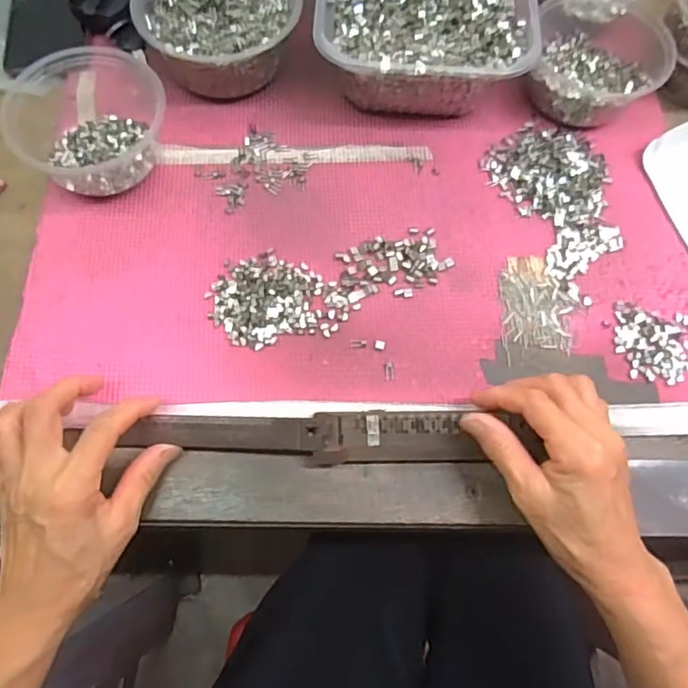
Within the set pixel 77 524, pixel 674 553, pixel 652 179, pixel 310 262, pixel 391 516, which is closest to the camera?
pixel 77 524

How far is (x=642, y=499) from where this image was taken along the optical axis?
39.6 centimetres

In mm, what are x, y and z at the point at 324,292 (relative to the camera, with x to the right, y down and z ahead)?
(-15, -39, 429)

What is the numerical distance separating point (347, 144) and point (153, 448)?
0.290m

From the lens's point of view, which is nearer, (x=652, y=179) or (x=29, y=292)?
(x=29, y=292)

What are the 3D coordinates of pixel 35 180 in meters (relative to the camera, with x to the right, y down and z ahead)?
(-0.253, -0.134, 0.457)

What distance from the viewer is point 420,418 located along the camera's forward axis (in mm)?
390

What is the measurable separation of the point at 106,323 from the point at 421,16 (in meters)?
0.369

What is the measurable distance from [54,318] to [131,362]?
0.227 ft

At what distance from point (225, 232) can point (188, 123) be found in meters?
0.111

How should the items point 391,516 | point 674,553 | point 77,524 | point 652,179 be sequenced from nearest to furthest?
1. point 77,524
2. point 391,516
3. point 652,179
4. point 674,553

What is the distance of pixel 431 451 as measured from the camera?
390 mm

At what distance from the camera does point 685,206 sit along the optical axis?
1.571 feet

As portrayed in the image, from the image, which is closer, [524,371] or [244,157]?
[524,371]

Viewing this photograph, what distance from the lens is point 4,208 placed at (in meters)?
0.450

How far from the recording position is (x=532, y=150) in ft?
1.563

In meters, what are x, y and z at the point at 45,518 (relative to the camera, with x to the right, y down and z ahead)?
(-0.168, 0.098, 0.323)

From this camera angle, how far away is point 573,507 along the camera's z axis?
333mm

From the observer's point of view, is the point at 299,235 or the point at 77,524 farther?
the point at 299,235

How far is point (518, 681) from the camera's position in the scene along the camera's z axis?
52.5cm

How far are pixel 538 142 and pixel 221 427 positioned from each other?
1.133 ft

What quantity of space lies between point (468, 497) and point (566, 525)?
0.075 meters

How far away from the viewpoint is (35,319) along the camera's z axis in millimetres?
412
